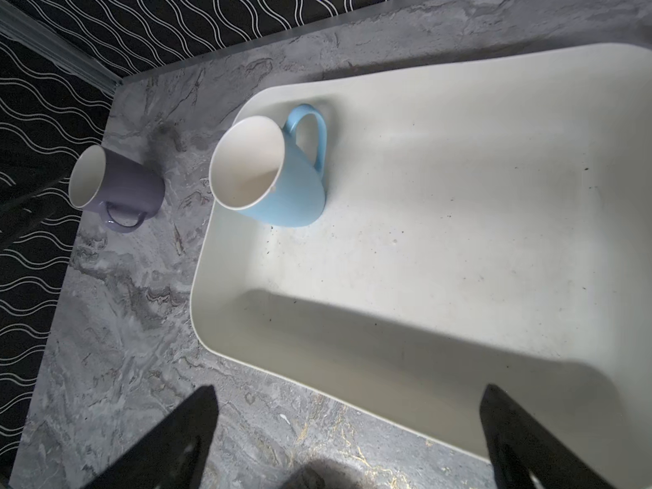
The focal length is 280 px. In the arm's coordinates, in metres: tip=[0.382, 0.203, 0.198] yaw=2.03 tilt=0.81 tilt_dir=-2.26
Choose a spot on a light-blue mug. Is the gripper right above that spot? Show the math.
Light-blue mug: at (250, 161)
Going straight down, the gripper lands at: (424, 349)
Offset right in the picture ≈ -0.144 m
Offset up in the picture ≈ 0.166 m
Picture right, in the arm's axes = (cos(yaw), sin(yaw)) = (cos(2.03), sin(2.03)) = (-0.443, 0.896)
Picture up, in the arm's axes = (-sin(yaw), cos(yaw)) = (-0.896, -0.443)
Move = offset right · picture right + offset up · picture up = -0.144 · (-0.443, 0.896) + 0.166 · (-0.896, -0.443) = (-0.085, -0.203) m
Goal = tip + move = (0.382, 0.203) + (-0.085, -0.203) = (0.297, 0.000) m
Distance to move = √((-0.085)² + (-0.203)²) = 0.220 m
Lined up (within 0.02 m)? 0.220 ≥ 0.02, so no
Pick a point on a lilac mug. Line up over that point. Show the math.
Lilac mug: at (111, 186)
Going straight down, the gripper lands at: (424, 349)
Offset right in the picture ≈ -0.392 m
Offset up in the picture ≈ 0.191 m
Picture right, in the arm's axes = (cos(yaw), sin(yaw)) = (cos(2.03), sin(2.03)) = (-0.443, 0.896)
Picture up, in the arm's axes = (-sin(yaw), cos(yaw)) = (-0.896, -0.443)
Move = offset right · picture right + offset up · picture up = -0.392 · (-0.443, 0.896) + 0.191 · (-0.896, -0.443) = (0.003, -0.436) m
Goal = tip + move = (0.382, 0.203) + (0.003, -0.436) = (0.385, -0.233) m
Distance to move = √(0.003² + (-0.436)²) = 0.436 m
Lined up already (within 0.02 m)? 0.436 ≥ 0.02, so no
